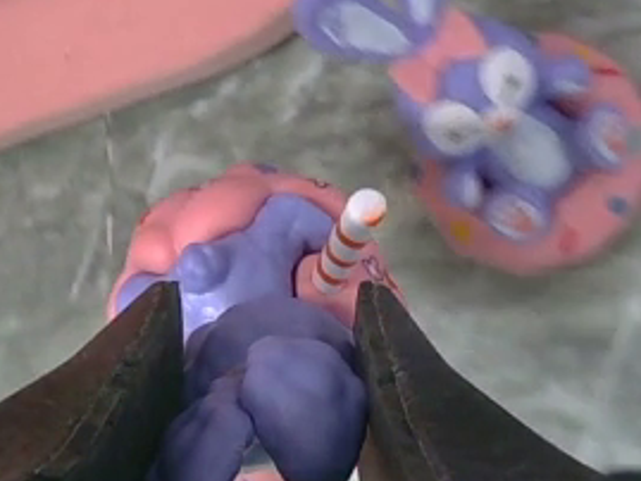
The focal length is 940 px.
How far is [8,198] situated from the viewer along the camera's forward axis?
30.4cm

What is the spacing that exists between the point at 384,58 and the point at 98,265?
12.9 centimetres

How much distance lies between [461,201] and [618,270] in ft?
0.168

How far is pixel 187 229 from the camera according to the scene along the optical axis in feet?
0.577

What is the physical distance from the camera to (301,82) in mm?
276

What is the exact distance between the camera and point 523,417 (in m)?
0.256

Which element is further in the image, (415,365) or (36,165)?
(36,165)

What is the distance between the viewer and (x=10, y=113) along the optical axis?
273 mm

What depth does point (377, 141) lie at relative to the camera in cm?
26.9

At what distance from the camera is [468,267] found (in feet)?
0.857

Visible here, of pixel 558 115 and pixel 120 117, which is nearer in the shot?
pixel 558 115

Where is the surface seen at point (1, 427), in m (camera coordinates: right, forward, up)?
(-0.030, 0.088, -0.017)

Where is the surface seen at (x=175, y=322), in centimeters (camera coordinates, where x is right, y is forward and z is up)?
(-2.1, 13.5, -1.2)

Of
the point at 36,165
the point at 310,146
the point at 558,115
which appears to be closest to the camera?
the point at 558,115

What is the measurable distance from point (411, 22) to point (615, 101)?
0.193 ft

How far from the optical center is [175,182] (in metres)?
0.287

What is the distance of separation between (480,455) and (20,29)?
0.751ft

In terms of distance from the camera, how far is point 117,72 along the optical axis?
0.863ft

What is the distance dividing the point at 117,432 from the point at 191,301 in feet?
0.243

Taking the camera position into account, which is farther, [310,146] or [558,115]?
[310,146]

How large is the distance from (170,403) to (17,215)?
0.225m

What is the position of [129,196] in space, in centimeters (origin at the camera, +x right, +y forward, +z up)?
(-6.0, 29.1, 1.4)

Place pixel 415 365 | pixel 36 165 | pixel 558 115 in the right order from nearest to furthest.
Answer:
pixel 415 365 → pixel 558 115 → pixel 36 165
